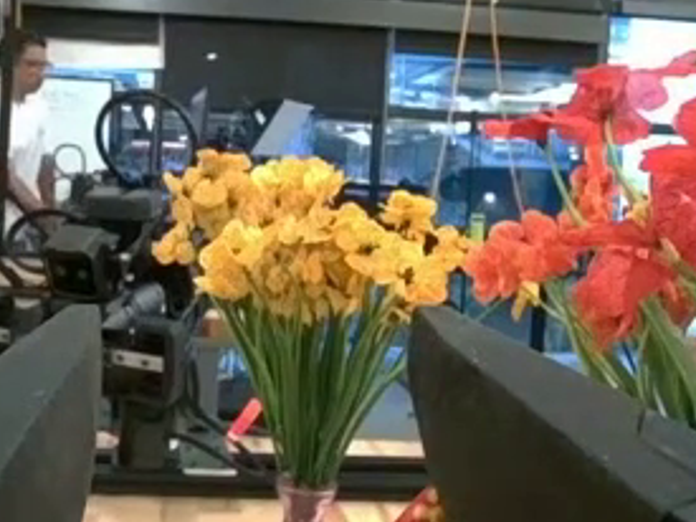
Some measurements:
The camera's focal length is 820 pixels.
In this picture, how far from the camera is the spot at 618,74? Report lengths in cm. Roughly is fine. About 27cm
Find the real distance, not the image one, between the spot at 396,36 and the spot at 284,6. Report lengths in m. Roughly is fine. About 0.70m
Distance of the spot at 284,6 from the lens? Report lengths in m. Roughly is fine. About 4.91m
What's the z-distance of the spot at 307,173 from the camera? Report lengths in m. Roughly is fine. About 0.47m
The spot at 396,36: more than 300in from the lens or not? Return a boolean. False
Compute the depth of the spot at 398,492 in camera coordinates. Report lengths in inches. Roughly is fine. About 31in
